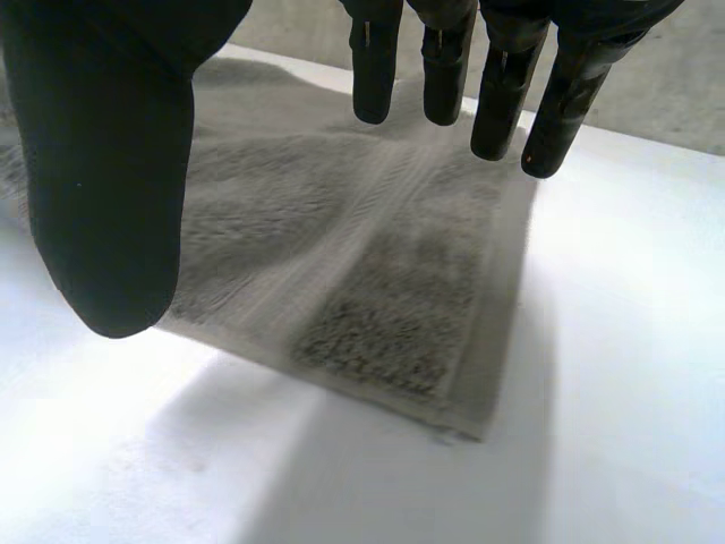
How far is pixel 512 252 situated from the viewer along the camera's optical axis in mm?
318

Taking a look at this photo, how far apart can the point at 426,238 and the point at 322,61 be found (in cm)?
46.6

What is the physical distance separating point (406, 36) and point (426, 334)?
0.500m

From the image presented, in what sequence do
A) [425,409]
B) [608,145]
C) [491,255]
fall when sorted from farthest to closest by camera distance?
[608,145]
[491,255]
[425,409]

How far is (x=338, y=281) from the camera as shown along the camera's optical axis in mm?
273

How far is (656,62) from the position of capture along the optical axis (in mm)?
530

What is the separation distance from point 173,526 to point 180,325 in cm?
9.9

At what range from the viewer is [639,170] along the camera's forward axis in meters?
0.460

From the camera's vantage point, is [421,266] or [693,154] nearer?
[421,266]

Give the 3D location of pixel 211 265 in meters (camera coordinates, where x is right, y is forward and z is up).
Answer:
(-0.092, 0.278, 0.002)

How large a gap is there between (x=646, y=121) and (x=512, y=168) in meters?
0.285

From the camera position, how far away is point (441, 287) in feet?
0.931

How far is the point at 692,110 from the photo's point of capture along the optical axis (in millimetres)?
541

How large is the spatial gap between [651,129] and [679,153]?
0.063 meters

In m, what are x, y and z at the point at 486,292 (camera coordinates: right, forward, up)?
(0.082, 0.285, -0.016)

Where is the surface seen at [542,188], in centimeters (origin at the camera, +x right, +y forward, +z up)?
(16.2, 39.3, 7.0)

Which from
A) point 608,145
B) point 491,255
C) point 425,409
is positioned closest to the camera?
point 425,409

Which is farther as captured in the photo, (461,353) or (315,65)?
(315,65)

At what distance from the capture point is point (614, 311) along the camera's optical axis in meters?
0.284

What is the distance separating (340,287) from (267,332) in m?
0.054

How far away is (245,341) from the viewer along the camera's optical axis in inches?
9.22

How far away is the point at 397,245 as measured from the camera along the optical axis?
30.7 cm

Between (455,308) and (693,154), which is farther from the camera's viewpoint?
(693,154)
